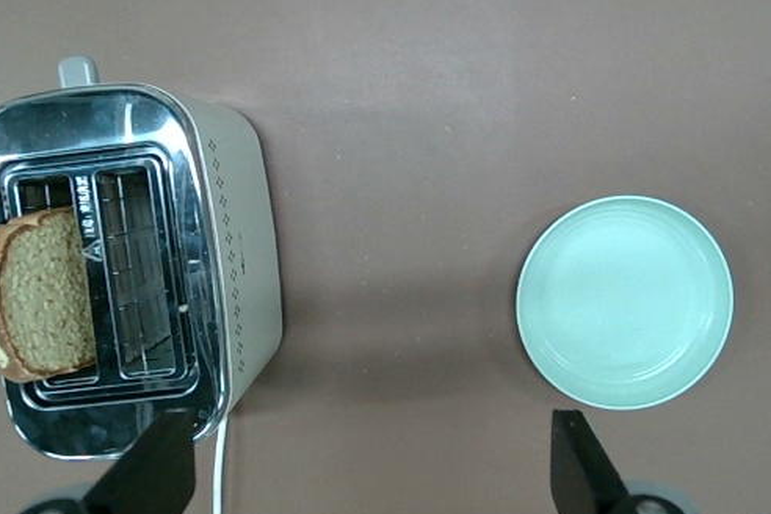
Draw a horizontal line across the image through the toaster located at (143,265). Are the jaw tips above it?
no
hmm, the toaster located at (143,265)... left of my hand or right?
left
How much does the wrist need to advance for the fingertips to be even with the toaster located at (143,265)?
0.270 m
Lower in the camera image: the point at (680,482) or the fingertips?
the point at (680,482)
